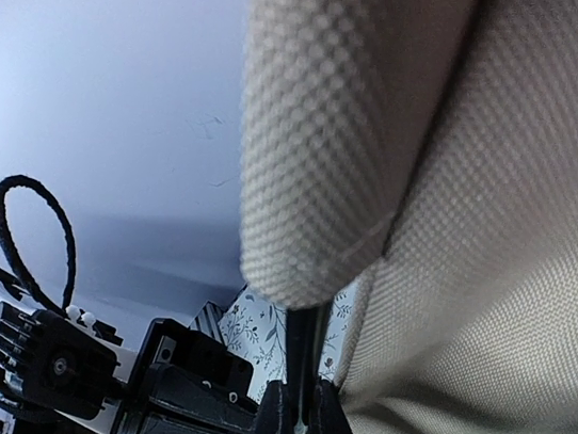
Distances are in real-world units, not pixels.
The Euclidean distance from the spot at pixel 48,96 to the spot at pixel 150,383 measures 52 cm.
Seen from the camera, the spot at pixel 48,96 lies at a depth of 47 cm.
The z-distance from the camera to the spot at pixel 76,199 is 56 cm.
The distance from the spot at pixel 146,307 to the spot at pixel 76,199 is 26 cm.
Depth-wise, the spot at pixel 146,307 exceeds the spot at pixel 229,424 by 54 cm.
The distance from the camera to the spot at pixel 150,383 comes out to 16 cm.
The depth of the spot at pixel 55,178 is 53 cm.
The spot at pixel 183,146 sits 58 cm from the camera.
